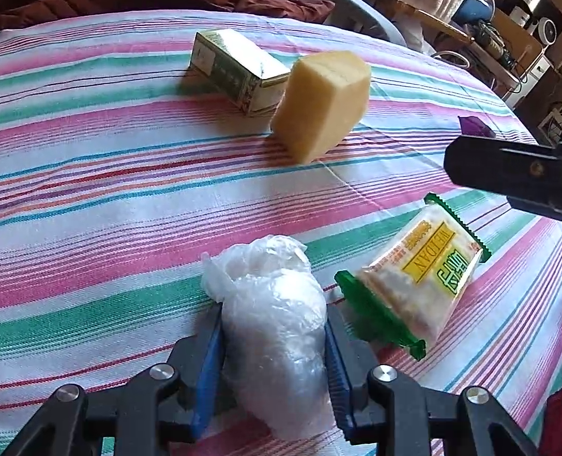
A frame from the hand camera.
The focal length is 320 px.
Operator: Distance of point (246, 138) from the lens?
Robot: around 18.7 centimeters
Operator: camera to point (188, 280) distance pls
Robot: around 12.8 centimeters
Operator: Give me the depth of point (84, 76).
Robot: around 17.2 centimeters
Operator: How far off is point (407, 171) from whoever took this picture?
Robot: around 22.9 centimeters
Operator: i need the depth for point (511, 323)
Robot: around 18.0 centimeters
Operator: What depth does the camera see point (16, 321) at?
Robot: around 8.9 centimeters
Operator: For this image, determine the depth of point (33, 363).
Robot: around 8.4 centimeters
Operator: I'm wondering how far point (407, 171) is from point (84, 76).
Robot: around 24.8 centimeters
